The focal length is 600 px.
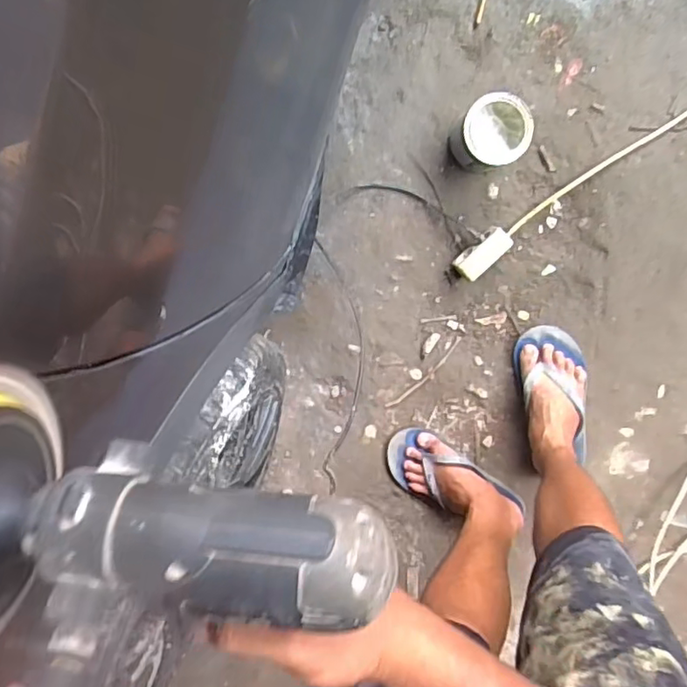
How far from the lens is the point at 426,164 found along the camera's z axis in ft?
3.485

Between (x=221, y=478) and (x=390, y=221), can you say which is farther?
(x=390, y=221)

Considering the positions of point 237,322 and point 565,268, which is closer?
point 237,322

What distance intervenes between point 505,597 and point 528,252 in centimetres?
60.0

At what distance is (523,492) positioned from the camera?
1.134 meters

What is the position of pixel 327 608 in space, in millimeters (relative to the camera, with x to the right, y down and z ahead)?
(-7, 119, 270)

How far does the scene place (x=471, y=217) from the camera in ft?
3.621

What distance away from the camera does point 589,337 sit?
1108 millimetres

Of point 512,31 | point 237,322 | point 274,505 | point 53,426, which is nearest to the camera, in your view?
point 274,505

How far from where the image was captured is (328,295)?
112.3 centimetres

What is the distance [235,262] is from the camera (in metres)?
0.590

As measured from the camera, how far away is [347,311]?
1.125m

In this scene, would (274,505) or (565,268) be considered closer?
(274,505)

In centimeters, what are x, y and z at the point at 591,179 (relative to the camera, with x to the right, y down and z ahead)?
(43.7, -28.9, 105.8)

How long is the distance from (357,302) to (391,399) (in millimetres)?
200

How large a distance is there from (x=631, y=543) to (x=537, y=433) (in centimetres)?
28.7

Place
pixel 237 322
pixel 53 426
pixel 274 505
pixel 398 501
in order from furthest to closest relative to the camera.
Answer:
pixel 398 501 → pixel 237 322 → pixel 53 426 → pixel 274 505

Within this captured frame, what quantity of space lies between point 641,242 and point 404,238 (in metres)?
0.422

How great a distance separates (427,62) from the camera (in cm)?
105.1

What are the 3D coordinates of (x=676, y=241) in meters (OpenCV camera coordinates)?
(0.591, -0.181, 1.067)

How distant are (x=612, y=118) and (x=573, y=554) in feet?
2.473

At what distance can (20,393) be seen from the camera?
313 millimetres

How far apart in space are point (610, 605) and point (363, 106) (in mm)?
865
